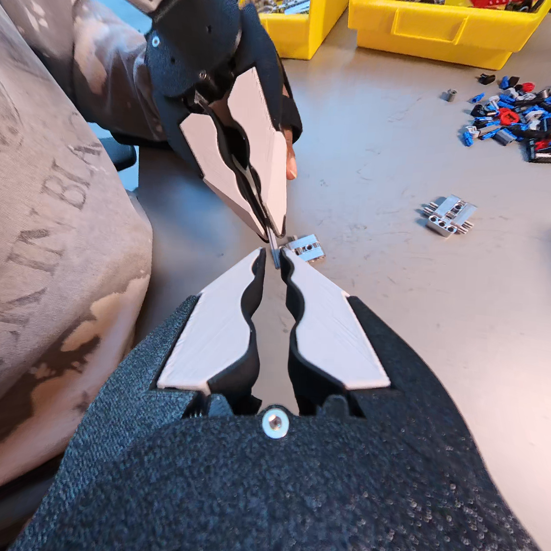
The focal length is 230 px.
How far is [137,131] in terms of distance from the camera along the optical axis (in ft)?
0.97

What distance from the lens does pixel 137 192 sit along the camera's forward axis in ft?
0.94

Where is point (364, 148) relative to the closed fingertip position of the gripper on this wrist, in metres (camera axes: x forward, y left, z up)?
(0.107, -0.100, 0.129)

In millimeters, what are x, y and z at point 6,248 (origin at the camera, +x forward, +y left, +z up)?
(143, 167, 17)

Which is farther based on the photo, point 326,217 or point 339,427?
point 326,217

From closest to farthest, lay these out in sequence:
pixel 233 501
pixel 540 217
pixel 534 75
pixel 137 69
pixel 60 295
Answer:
pixel 233 501
pixel 60 295
pixel 540 217
pixel 137 69
pixel 534 75

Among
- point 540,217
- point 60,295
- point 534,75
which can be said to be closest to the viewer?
point 60,295

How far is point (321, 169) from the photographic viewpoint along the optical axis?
0.26 metres

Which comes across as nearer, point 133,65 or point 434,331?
point 434,331

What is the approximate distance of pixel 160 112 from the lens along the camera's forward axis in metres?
0.17

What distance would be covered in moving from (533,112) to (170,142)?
1.152 feet

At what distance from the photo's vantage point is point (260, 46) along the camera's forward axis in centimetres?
13.8

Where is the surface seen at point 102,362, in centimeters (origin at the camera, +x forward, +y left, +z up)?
(18.5, 13.9, -6.9)

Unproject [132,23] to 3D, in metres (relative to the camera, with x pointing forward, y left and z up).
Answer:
(0.473, 0.293, 0.515)

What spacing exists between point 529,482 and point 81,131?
0.42m

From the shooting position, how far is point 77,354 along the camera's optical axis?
18.0 centimetres

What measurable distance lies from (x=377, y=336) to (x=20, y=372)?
222mm

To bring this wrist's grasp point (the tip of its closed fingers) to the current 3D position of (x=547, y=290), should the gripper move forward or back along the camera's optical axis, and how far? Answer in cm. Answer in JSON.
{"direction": "forward", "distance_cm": 2.2}

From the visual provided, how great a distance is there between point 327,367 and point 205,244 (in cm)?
20.1

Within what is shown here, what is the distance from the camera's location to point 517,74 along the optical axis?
26.9 cm

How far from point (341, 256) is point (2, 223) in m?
0.24

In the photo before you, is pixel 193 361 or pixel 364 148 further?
pixel 364 148

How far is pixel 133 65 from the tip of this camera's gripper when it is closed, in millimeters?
266

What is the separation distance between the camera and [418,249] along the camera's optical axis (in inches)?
7.99

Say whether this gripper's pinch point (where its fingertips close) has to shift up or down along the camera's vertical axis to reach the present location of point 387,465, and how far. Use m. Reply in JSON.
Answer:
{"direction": "down", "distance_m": 0.052}

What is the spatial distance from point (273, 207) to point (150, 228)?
156 millimetres

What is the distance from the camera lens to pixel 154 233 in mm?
255
